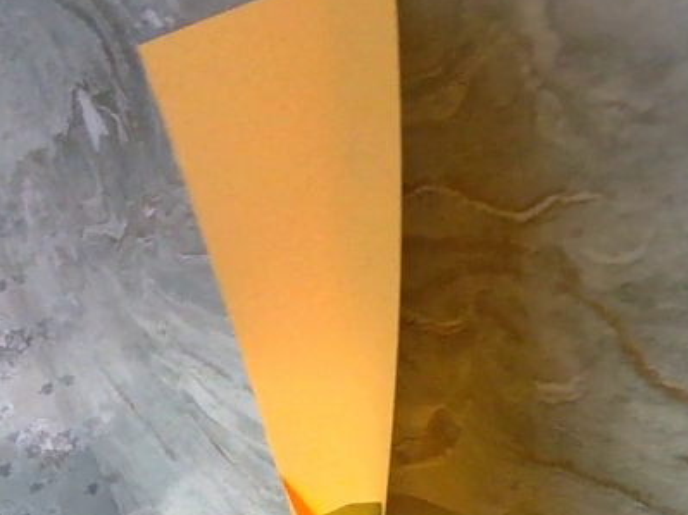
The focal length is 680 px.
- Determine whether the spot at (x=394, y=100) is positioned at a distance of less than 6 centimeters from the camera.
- Nope
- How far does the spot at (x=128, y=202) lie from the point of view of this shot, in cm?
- 20.6 centimeters
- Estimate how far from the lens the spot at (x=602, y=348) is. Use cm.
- 7.0 centimeters
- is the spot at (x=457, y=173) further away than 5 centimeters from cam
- Yep
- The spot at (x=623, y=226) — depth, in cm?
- 6.2 centimeters
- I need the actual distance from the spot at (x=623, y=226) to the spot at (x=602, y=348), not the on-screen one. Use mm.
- 15 millimeters
